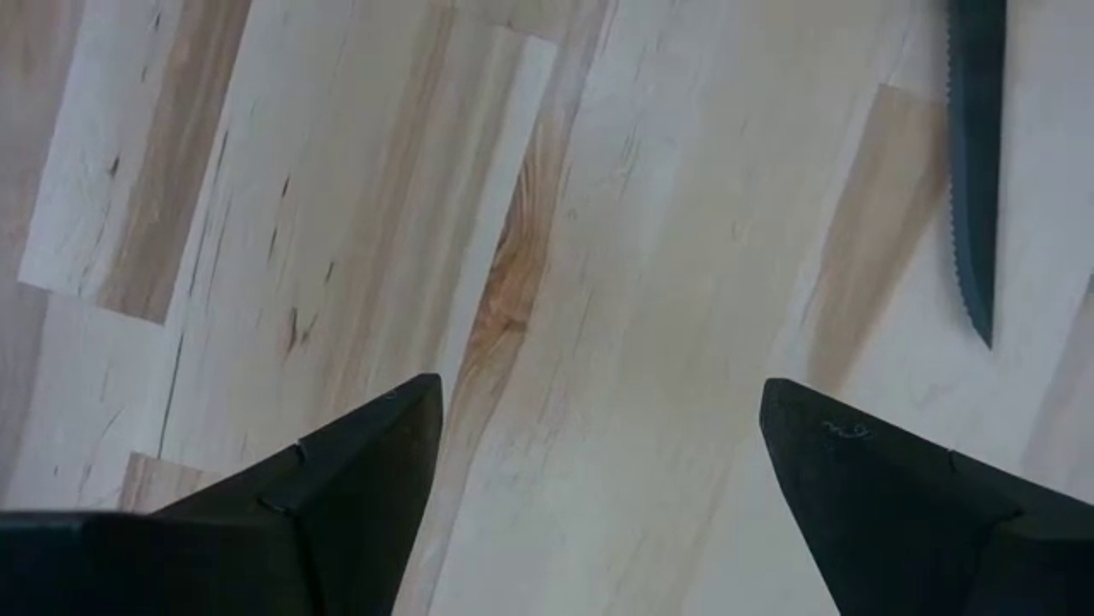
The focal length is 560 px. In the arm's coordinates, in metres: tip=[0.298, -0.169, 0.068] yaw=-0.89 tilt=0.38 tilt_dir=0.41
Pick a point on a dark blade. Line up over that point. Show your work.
Dark blade: at (970, 204)
Where the gripper would land: (565, 379)
Gap right in the picture ~ 0.122 m
Gap up in the picture ~ 0.052 m
Picture right, in the arm's axes = (cos(yaw), sin(yaw)) = (cos(-0.89), sin(-0.89)) = (0.629, -0.777)
Picture up, in the arm's axes = (-sin(yaw), cos(yaw)) = (0.777, 0.629)
Move = gap right * picture right + gap up * picture up = 0.122 * (0.629, -0.777) + 0.052 * (0.777, 0.629) = (0.117, -0.062) m
Target = tip + move = (0.298, -0.169) + (0.117, -0.062) = (0.415, -0.231) m
Distance to move = sqrt(0.117**2 + (-0.062)**2) = 0.132 m
Lined up before moving (within 0.02 m)? 0.132 >= 0.02, so no
